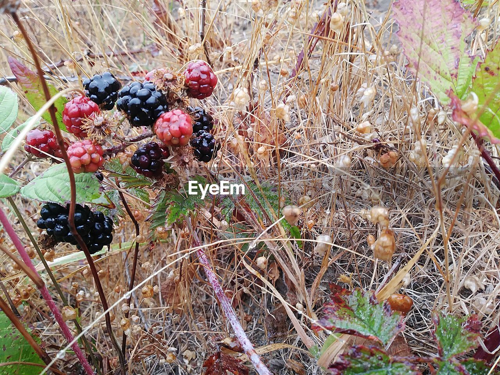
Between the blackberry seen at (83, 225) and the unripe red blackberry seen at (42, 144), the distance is 1.4 inches.
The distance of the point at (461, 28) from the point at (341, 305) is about 4.7 inches.
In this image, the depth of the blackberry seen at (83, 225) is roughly 8.1 inches.
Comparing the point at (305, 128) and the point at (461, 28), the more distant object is the point at (305, 128).
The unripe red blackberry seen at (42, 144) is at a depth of 7.9 inches.
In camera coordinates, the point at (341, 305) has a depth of 7.4 inches.
